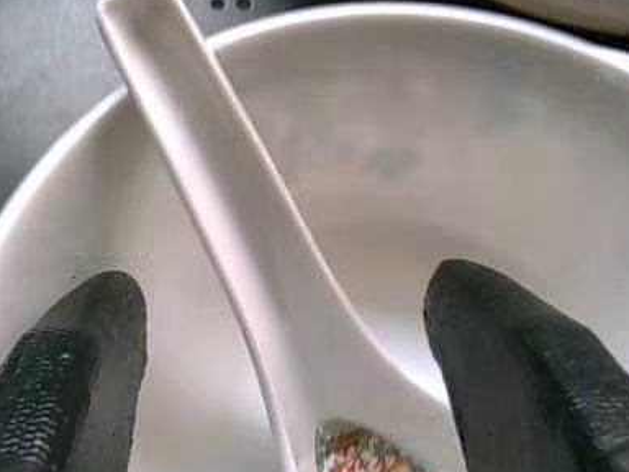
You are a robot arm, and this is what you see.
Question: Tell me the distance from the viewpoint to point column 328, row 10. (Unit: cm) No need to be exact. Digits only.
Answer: 12

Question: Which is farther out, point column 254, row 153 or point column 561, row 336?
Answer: point column 254, row 153

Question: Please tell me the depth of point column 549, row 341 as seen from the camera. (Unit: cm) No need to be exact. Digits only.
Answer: 8

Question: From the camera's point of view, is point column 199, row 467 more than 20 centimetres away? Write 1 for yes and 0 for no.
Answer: 0

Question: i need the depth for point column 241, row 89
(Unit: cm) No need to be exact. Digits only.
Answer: 12

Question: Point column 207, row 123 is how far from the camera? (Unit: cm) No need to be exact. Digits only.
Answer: 11

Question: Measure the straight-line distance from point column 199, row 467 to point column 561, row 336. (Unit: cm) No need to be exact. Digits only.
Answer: 7

